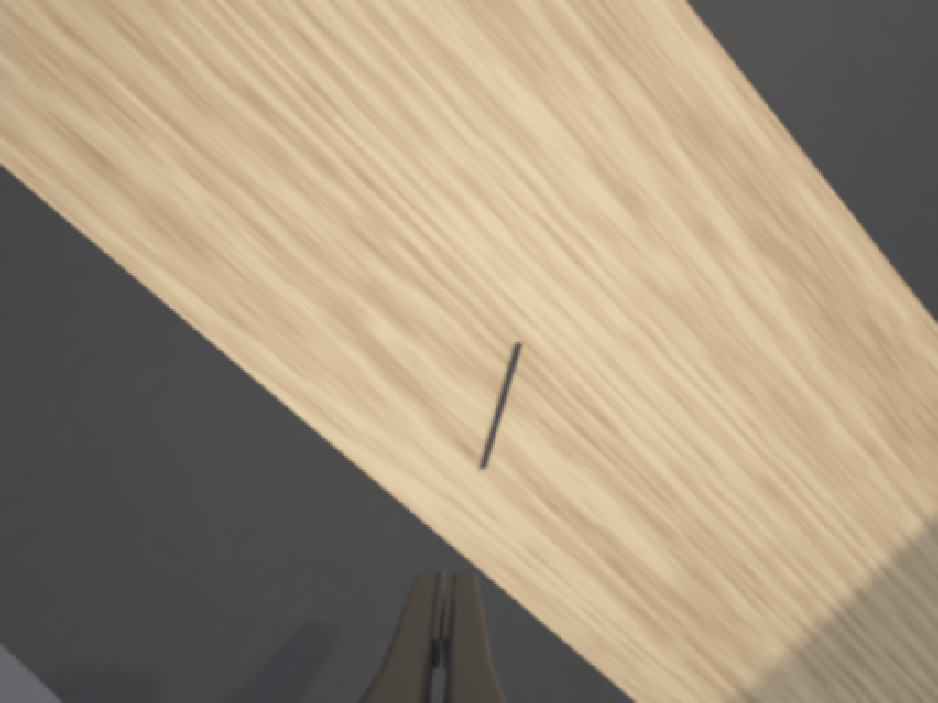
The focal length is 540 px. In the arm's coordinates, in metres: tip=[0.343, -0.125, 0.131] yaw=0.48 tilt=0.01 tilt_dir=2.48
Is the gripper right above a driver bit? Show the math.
Driver bit: pixel (501, 405)
Spot straight below the gripper: (459, 447)
Offset right in the picture: about 0.018 m
Offset up in the picture: about 0.022 m
Picture right, in the arm's axes = (cos(yaw), sin(yaw)) = (cos(0.48), sin(0.48)) = (0.887, 0.462)
Picture up, in the arm's axes = (-sin(yaw), cos(yaw)) = (-0.462, 0.887)
Move = offset right * picture right + offset up * picture up = 0.018 * (0.887, 0.462) + 0.022 * (-0.462, 0.887) = (0.006, 0.028) m
Goal = tip + move = (0.343, -0.125) + (0.006, 0.028) = (0.349, -0.097) m
Distance to move = sqrt(0.006^2 + 0.028^2) = 0.029 m
Lined up (within 0.02 m)? 0.029 >= 0.02, so no
